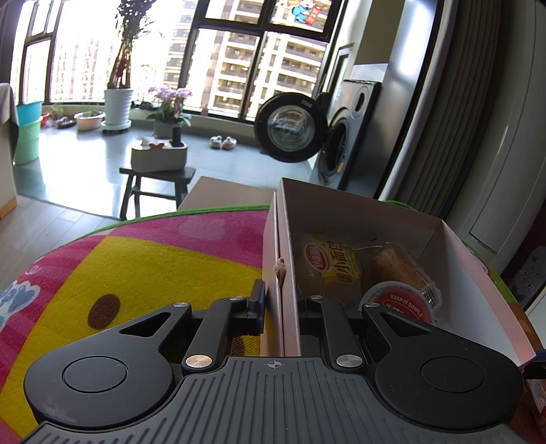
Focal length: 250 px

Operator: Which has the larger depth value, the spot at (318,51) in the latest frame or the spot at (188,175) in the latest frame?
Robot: the spot at (318,51) in the latest frame
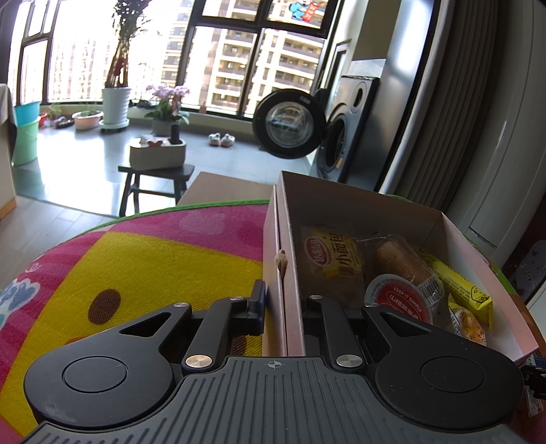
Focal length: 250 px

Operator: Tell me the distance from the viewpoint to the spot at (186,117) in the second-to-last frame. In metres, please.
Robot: 2.29 meters
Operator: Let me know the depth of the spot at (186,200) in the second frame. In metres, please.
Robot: 0.29 meters
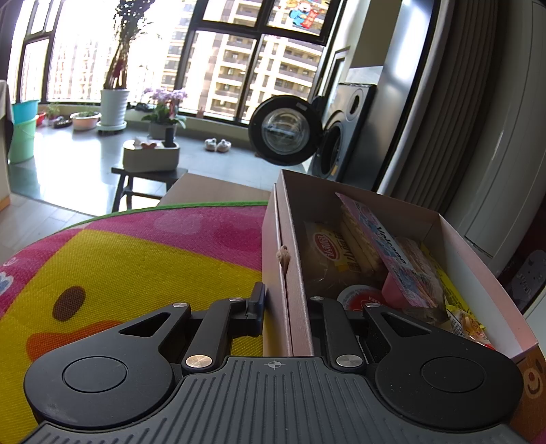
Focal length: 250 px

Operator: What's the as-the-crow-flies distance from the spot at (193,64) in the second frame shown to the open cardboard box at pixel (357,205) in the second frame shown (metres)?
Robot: 2.72 meters
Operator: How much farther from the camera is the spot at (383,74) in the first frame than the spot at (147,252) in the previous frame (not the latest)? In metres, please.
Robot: 0.83 meters
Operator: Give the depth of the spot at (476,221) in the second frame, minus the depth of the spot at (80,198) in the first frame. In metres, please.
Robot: -0.36 meters
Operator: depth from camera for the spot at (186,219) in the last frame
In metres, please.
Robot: 0.24 meters
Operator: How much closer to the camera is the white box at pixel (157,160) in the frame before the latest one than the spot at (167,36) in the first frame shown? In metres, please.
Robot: 1.06 meters
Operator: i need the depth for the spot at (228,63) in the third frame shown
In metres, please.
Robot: 2.21 meters
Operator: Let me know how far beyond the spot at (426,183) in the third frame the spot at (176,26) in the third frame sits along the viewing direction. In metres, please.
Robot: 1.12 meters
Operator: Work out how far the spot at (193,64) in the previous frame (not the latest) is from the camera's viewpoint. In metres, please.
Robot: 2.16 meters
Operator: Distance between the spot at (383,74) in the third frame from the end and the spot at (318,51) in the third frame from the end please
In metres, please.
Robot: 1.50 meters
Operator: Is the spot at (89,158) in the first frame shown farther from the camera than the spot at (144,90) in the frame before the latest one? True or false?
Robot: false
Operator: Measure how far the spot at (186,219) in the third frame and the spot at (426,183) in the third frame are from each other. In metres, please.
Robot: 0.85 meters
